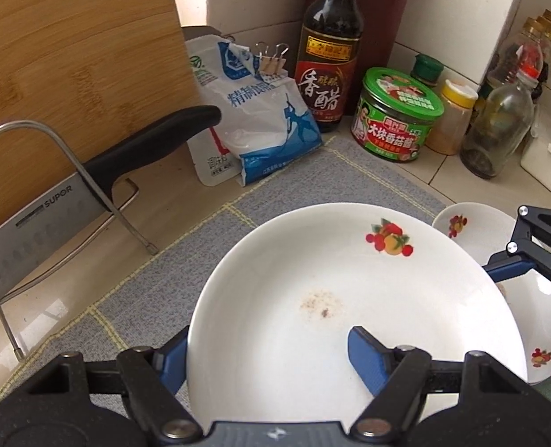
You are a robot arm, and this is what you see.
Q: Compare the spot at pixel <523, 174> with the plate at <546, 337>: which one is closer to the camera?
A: plate at <546, 337>
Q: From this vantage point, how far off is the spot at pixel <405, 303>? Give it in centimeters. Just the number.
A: 17.4
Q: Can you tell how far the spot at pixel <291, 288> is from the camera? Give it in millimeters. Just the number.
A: 171
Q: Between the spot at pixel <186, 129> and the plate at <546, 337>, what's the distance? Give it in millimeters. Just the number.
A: 378
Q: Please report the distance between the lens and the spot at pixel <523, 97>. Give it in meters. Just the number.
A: 0.304
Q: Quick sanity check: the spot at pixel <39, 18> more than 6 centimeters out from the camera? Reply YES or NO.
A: YES.
